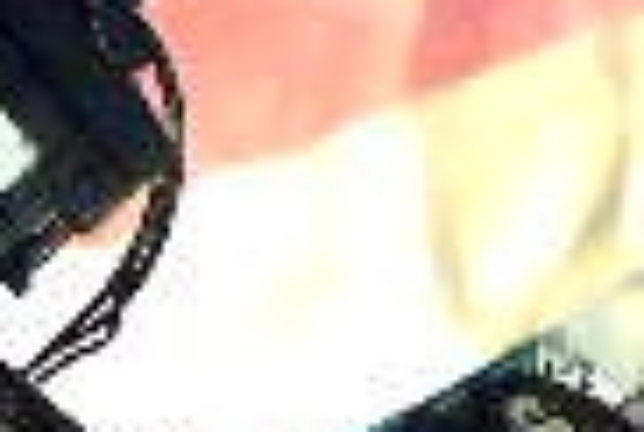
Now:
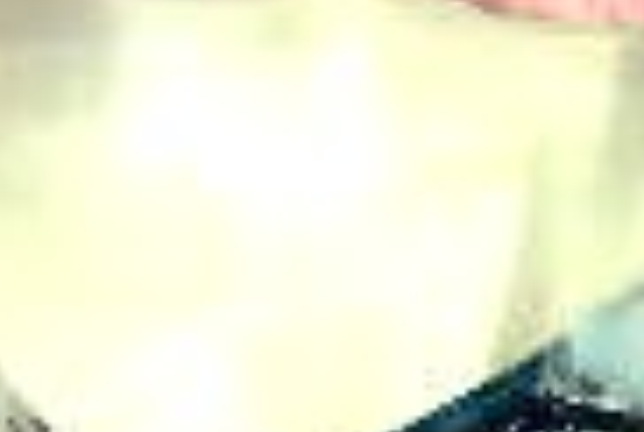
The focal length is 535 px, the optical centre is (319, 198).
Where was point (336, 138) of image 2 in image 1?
[284, 231]
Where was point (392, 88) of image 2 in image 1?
[329, 185]
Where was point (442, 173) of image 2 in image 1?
[388, 235]
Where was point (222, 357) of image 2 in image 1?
[219, 387]
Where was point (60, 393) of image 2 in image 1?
[105, 421]
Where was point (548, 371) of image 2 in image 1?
[548, 350]
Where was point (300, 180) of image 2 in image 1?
[259, 266]
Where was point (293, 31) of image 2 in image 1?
[233, 167]
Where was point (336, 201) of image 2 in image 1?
[292, 274]
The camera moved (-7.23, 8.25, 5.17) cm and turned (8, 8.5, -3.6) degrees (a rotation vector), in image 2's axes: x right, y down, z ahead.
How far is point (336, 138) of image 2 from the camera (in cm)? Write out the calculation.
Same point in image 1: (284, 231)
Lens distortion: small
Corrected for the turn = (284, 231) rotated by (-8, -8.5, 3.6) degrees = (197, 304)
Parallax in y = 304 - 138 = 166 px
Pixels from centre = 304 - 198 = 106 px
Depth = (focal length × move down - pixels from centre × move ahead) / parallax = (535 × 8.25 - 106 × 5.17) / 166 = (4413.75 - 548.02) / 166 = 3865.73 / 166 = 23.3 cm
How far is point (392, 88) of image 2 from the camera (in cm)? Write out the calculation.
Same point in image 1: (329, 185)
Lens distortion: small
Corrected for the turn = (329, 185) rotated by (-8, -8.5, 3.6) degrees = (247, 258)
Parallax in y = 258 - 88 = 170 px
Pixels from centre = 258 - 198 = 60 px
Depth = (focal length × move down - pixels from centre × move ahead) / parallax = (535 × 8.25 - 60 × 5.17) / 170 = (4413.75 - 310.2) / 170 = 4103.55 / 170 = 24.1 cm
